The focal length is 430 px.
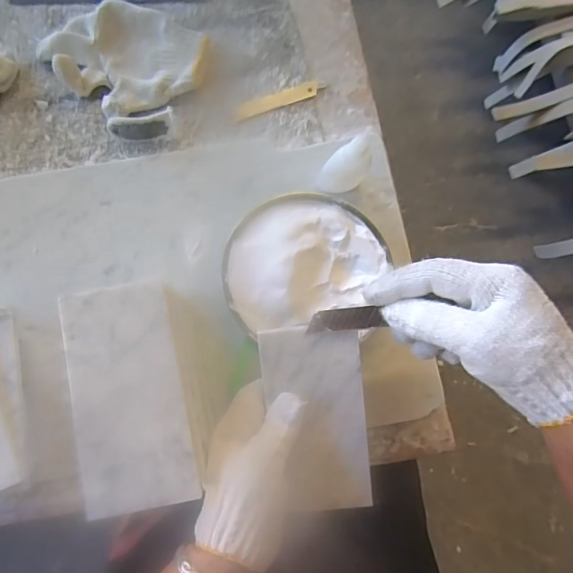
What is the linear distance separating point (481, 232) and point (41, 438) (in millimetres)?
1372

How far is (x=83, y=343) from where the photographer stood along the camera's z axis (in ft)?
0.930

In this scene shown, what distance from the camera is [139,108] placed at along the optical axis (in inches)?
17.63

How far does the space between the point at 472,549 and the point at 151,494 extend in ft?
3.894

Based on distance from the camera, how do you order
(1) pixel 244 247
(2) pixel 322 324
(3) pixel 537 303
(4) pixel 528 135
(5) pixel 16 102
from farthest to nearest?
(4) pixel 528 135, (5) pixel 16 102, (1) pixel 244 247, (2) pixel 322 324, (3) pixel 537 303

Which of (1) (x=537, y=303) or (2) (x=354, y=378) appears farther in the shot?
(2) (x=354, y=378)

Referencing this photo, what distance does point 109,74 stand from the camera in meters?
0.448

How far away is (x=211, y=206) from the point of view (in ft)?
1.413

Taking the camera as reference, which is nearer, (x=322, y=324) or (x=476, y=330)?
(x=476, y=330)

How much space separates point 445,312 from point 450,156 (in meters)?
1.295

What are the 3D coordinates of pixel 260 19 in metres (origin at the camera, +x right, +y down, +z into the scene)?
(-0.034, -0.298, 0.497)

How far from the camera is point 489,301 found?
0.929ft

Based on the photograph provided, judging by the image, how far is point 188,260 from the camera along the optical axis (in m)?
0.416

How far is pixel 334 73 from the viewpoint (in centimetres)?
50.0

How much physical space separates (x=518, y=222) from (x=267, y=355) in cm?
131.0

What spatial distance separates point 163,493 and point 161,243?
238mm

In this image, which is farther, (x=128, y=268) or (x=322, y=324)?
(x=128, y=268)

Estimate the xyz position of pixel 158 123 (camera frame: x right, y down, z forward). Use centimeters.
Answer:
(-13.4, -16.7, 43.2)

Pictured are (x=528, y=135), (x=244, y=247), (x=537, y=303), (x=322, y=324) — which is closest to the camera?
(x=537, y=303)

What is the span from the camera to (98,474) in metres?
0.269

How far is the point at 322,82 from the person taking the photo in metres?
0.497

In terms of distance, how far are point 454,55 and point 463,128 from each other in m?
0.223

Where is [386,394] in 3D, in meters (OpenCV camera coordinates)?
(0.092, 0.106, 0.429)
